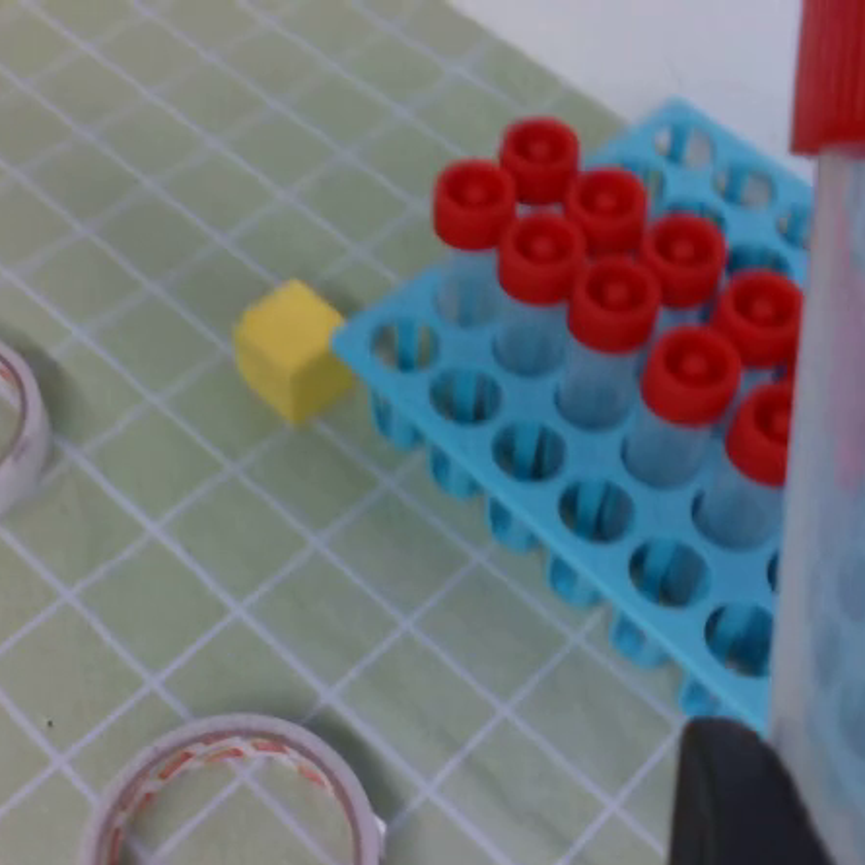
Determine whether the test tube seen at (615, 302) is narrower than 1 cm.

No

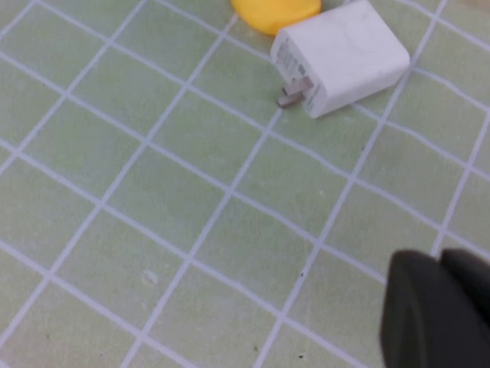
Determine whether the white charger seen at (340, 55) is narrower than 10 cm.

Yes

